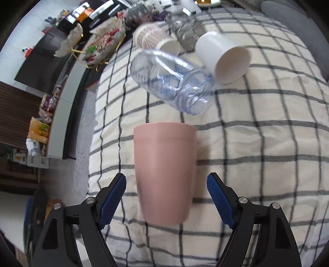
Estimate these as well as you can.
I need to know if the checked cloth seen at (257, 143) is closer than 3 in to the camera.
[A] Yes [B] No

B

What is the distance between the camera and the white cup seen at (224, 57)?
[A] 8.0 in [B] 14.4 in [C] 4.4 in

C

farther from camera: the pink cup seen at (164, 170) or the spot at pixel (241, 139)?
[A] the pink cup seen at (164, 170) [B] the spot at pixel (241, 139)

B

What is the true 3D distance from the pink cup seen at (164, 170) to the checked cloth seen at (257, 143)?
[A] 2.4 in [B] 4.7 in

B

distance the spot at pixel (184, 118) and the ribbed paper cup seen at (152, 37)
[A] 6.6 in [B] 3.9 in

A

